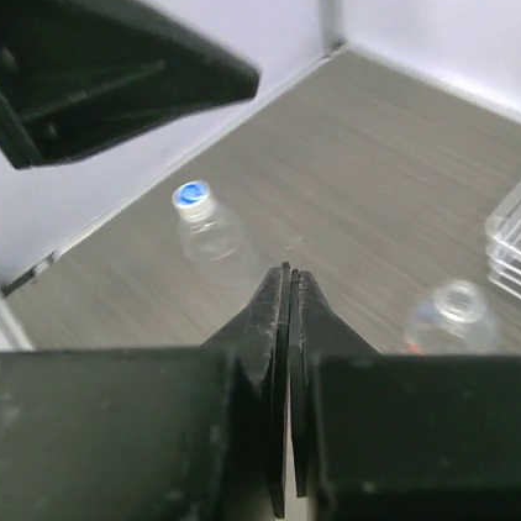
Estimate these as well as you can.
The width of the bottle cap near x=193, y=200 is 3.5 centimetres.
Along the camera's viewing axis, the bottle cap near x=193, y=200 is 42.3 centimetres out.
